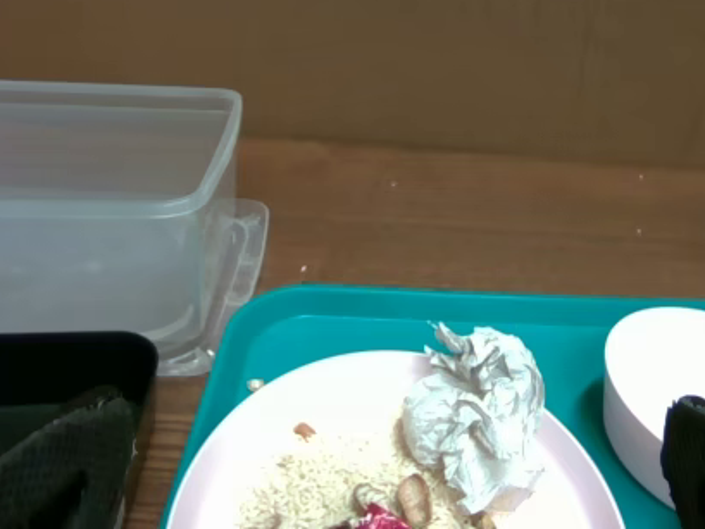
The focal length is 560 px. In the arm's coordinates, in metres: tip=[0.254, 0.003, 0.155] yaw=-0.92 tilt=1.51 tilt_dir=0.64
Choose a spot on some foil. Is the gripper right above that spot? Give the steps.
Foil: at (476, 409)
Spot straight below the gripper: below the image
Gap right in the image ≈ 0.045 m
Gap up in the image ≈ 0.105 m
Image right, in the arm's axes = (cos(yaw), sin(yaw)) = (cos(-0.92), sin(-0.92)) = (0.606, -0.796)
Image up, in the arm's axes = (-sin(yaw), cos(yaw)) = (0.796, 0.606)
Move = gap right · image right + gap up · image up = 0.045 · (0.606, -0.796) + 0.105 · (0.796, 0.606) = (0.111, 0.028) m
Goal = tip + move = (0.254, 0.003) + (0.111, 0.028) = (0.365, 0.031) m
Distance to move = √(0.111² + 0.028²) = 0.114 m
Lined up (within 0.02 m)? 0.114 ≥ 0.02, so no
